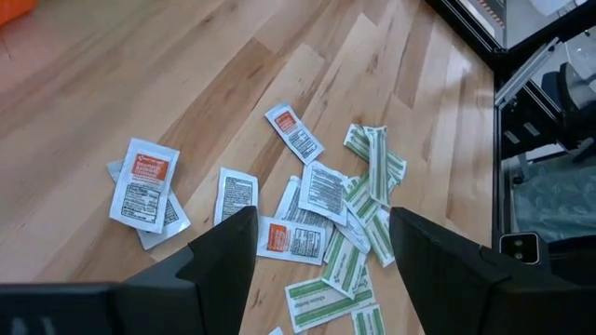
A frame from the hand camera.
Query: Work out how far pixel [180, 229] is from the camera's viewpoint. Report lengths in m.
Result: 0.209 m
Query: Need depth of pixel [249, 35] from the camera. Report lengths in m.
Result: 0.310 m
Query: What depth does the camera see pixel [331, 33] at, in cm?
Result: 38.5 cm
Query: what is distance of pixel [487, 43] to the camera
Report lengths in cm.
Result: 61.1 cm
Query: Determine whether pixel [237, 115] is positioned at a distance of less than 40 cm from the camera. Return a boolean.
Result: true
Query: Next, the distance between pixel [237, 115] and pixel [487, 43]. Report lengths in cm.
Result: 59.5 cm
